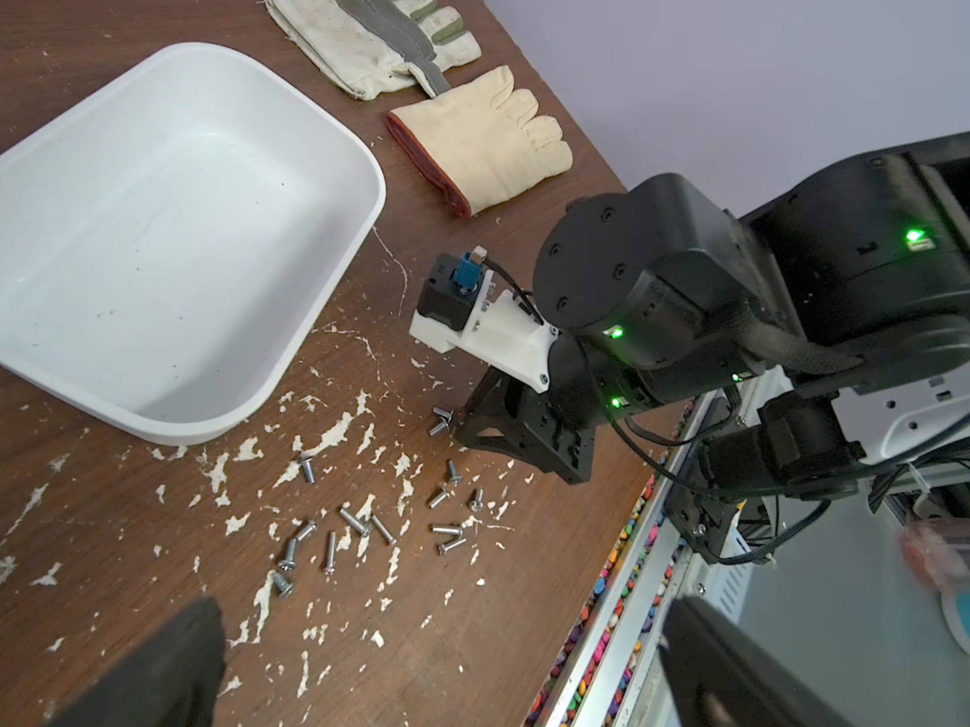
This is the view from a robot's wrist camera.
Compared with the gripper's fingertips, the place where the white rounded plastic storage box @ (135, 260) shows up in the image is higher.
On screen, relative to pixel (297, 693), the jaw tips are higher.
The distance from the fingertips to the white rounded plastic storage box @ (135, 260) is 0.30 meters.
